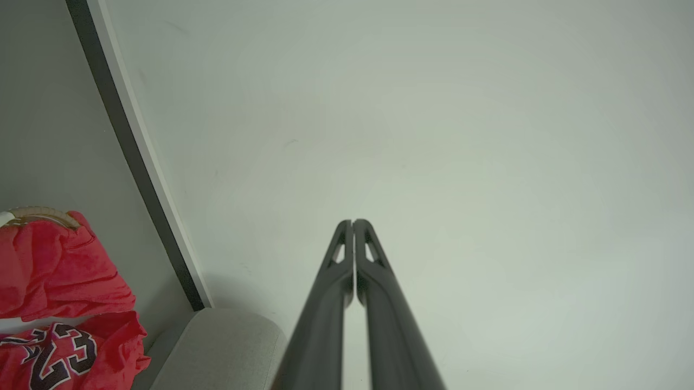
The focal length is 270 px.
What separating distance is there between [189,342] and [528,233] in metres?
0.867

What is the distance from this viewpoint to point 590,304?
2.507 ft

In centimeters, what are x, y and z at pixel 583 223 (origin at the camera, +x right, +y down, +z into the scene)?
(58.1, 4.0, 62.5)

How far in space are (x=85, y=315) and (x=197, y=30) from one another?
508 millimetres

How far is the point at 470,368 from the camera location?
38.68 inches

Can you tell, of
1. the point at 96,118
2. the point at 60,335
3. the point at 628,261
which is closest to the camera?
the point at 60,335

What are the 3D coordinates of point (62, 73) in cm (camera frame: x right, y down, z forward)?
(-50.2, -23.6, 43.4)

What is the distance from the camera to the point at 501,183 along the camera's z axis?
0.589 metres

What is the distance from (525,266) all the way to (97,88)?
1084 mm

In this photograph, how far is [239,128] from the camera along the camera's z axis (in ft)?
1.784

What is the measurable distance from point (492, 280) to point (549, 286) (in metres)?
0.170

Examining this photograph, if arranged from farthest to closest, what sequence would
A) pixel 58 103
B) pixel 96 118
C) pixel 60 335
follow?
1. pixel 96 118
2. pixel 58 103
3. pixel 60 335

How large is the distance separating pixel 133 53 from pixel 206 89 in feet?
0.477

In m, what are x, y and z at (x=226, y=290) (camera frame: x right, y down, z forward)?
(-0.369, 0.256, 0.807)

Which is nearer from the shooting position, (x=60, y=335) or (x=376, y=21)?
(x=60, y=335)

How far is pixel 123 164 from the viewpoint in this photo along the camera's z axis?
577mm

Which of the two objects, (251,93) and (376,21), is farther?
(251,93)

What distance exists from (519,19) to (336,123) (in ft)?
1.197

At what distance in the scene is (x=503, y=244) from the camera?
0.674 m

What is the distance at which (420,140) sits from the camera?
54.7 cm

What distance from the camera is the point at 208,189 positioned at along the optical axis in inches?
24.47

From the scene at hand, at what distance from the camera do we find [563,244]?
0.661 meters
